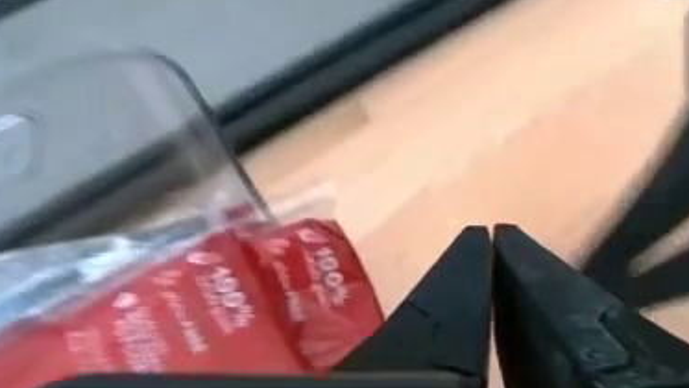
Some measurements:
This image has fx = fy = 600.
camera distance: the spot at (658, 287) less than the spot at (327, 121)? Answer yes or no. Yes.
Tell me the distance from the viewpoint to the spot at (414, 152). Report lengths in metres. Tell me briefly. I'd estimate 0.278 m.
how much behind the spot at (261, 313) is the spot at (416, 261)
Report lengths in metres. Tell me briefly. My estimate is 0.100 m.
How far does the spot at (510, 315) lie from the point of view of this shot, in metres? Tell me briefly. I'd estimate 0.082 m.
